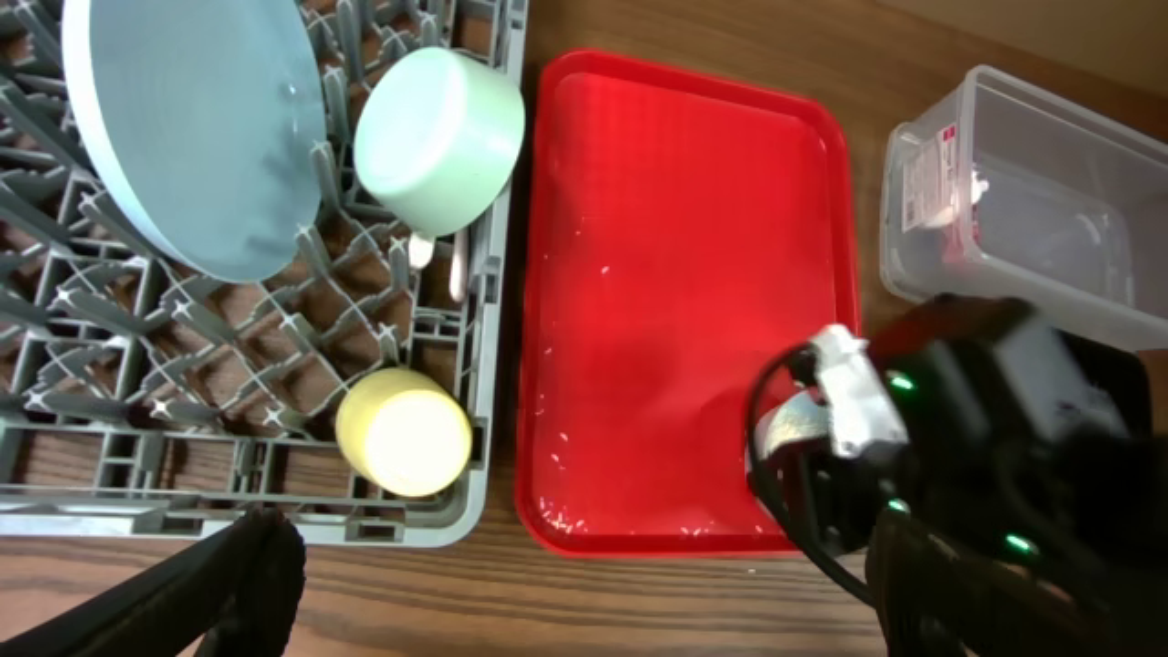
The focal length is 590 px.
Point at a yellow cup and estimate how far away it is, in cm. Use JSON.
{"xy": [404, 426], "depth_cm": 30.9}
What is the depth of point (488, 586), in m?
0.41
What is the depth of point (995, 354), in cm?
23.2
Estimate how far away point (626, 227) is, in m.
0.49
